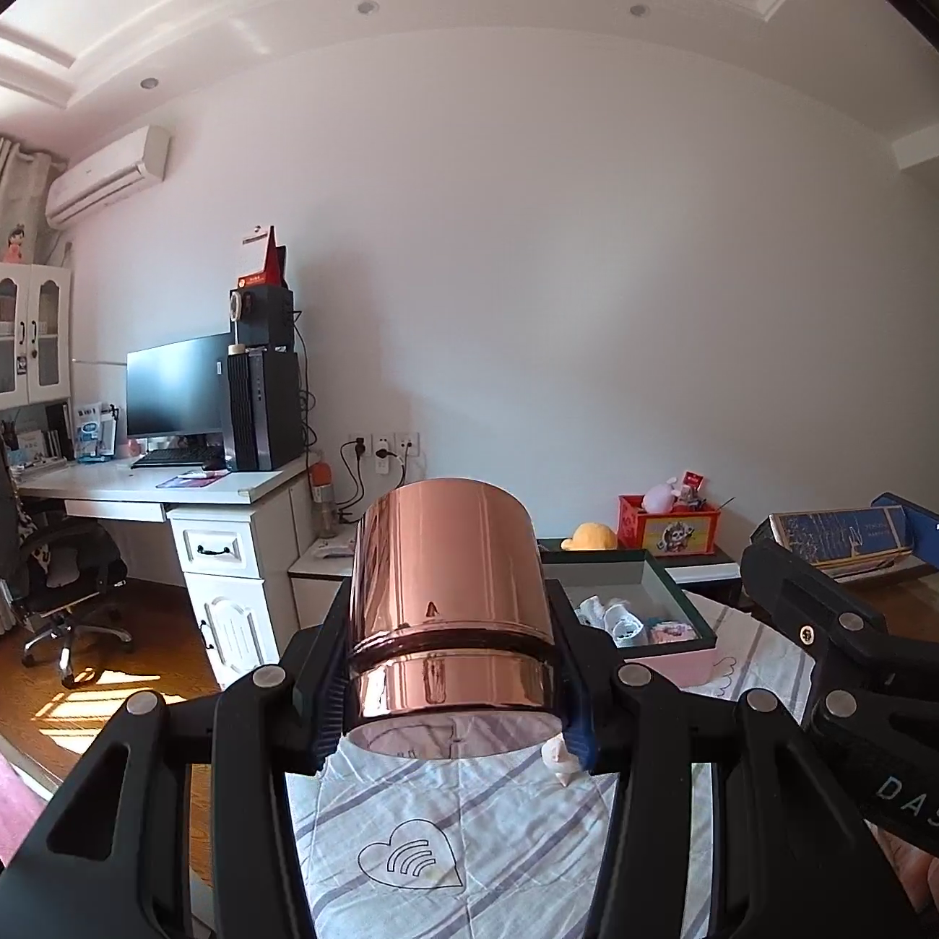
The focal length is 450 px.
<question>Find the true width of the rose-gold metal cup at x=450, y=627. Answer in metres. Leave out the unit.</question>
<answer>0.041</answer>
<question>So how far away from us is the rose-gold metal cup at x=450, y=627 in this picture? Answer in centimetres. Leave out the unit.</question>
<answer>7.8</answer>
